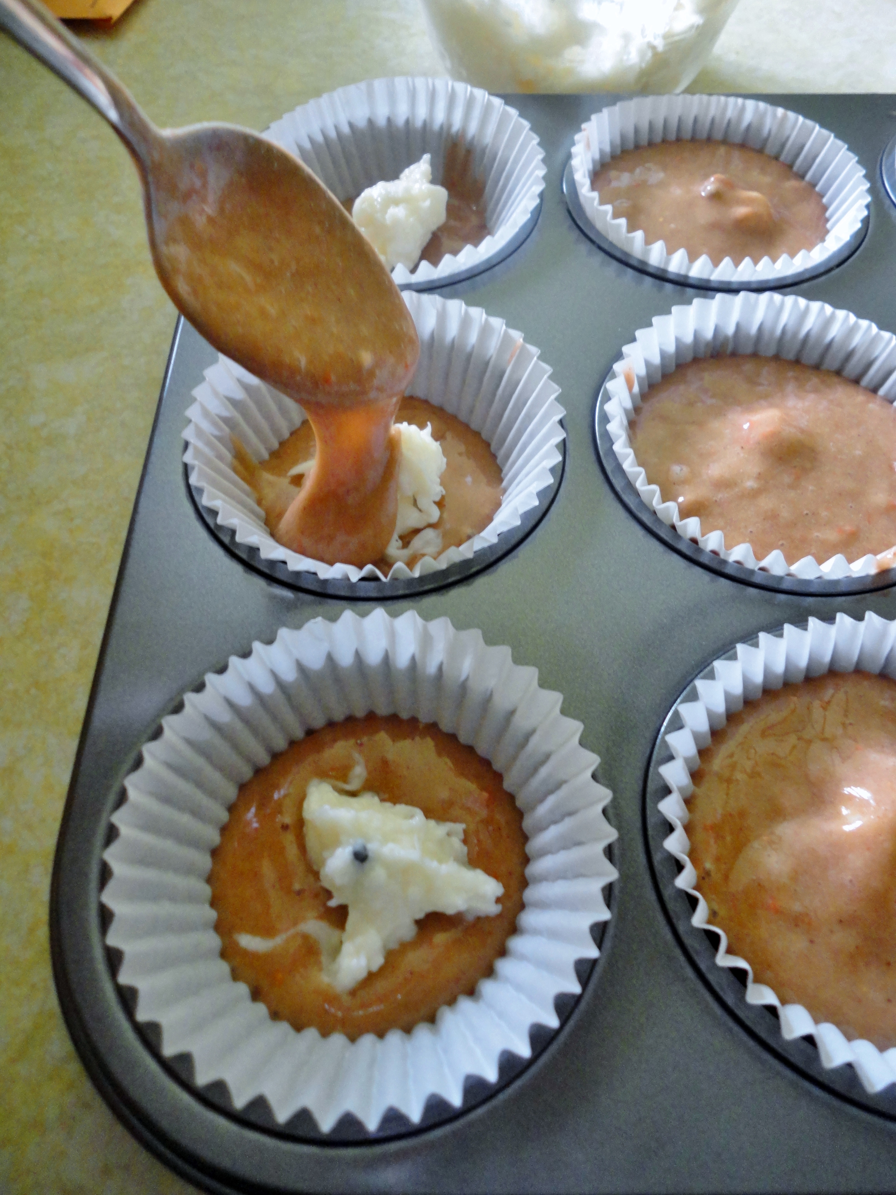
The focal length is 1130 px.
(1) Is the dollop of cream cheese @ [386, 875] more distant from the camera than 12 in?
Solution: no
(2) Is the spot at pixel [123, 829] more distant from the camera than 2.6 in?
Solution: yes
(3) Is the muffin tin cup @ [198, 814] more distant from the camera than 3 in?
Solution: yes
